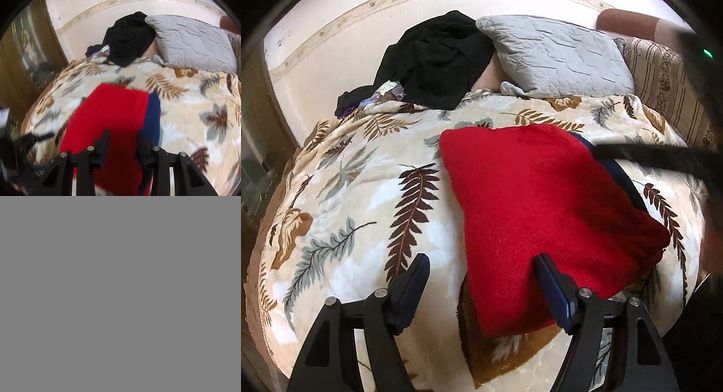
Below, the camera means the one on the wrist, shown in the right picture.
The point at x=397, y=170 lies at roughly 279 millimetres from the camera.
The folded red garment at x=542, y=205 has a depth from the camera of 146 millimetres.
The range offset of the grey quilted pillow at x=557, y=60 beyond the leaf-patterned blanket at x=362, y=196 is 141 millimetres.
Between the folded red garment at x=542, y=205 and the leaf-patterned blanket at x=362, y=196, the distance is 252 millimetres.
Measured from the camera, the point at x=342, y=101 is 575 millimetres away.
From the viewpoint of this photo, the point at x=493, y=75 is 498 millimetres away.
The depth of the point at x=425, y=193 is 247 millimetres.
The point at x=556, y=215 appears at a camera distance of 140 millimetres.
